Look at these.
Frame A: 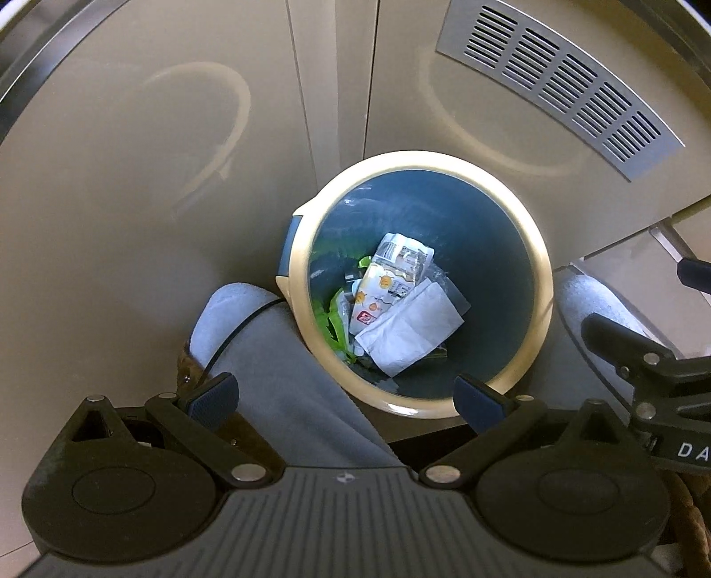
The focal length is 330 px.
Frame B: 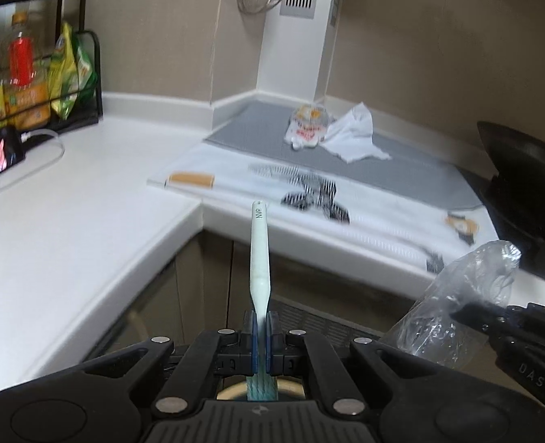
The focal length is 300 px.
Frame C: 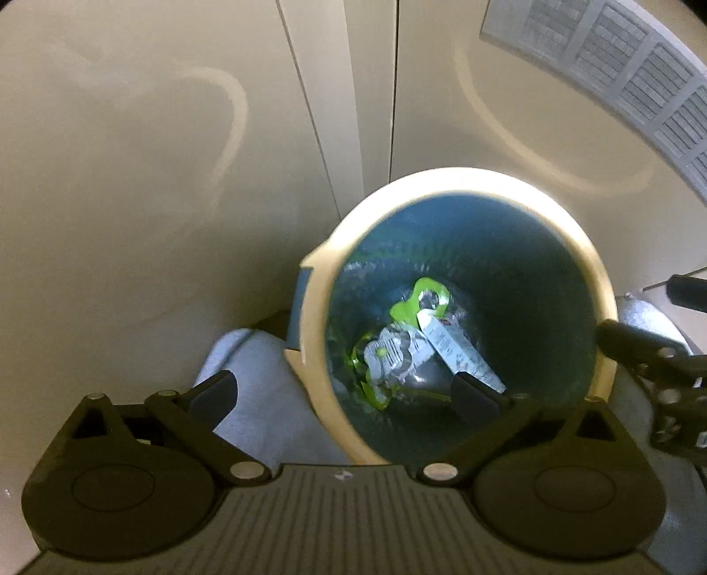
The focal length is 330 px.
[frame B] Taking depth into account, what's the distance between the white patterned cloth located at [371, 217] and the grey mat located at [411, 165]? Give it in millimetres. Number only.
323
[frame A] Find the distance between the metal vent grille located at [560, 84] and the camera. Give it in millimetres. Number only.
139
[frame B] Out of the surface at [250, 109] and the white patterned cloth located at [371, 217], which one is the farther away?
surface at [250, 109]
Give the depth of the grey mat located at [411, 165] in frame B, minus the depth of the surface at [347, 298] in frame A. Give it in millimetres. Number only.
223
